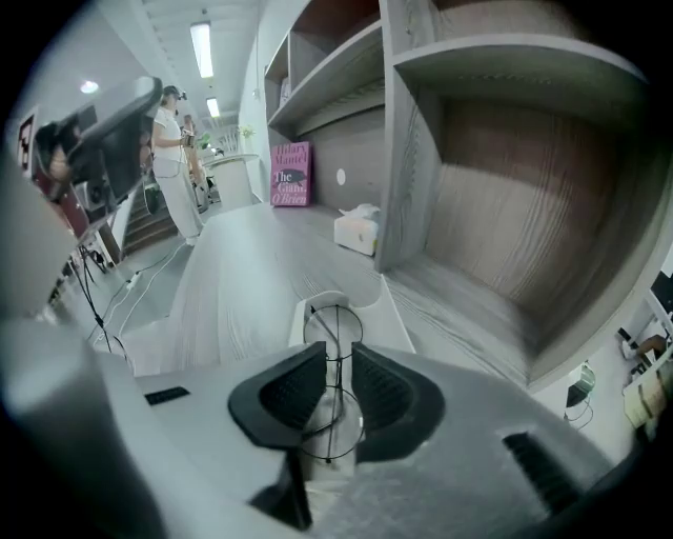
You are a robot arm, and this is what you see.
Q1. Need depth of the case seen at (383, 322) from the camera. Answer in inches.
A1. 6.7in.

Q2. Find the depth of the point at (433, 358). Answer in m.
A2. 0.130m.

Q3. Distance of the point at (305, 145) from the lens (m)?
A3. 0.498m.

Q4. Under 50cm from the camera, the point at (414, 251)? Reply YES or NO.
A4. YES.

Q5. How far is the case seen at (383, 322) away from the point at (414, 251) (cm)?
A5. 16.8cm.

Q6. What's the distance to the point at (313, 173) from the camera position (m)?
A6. 0.568m.

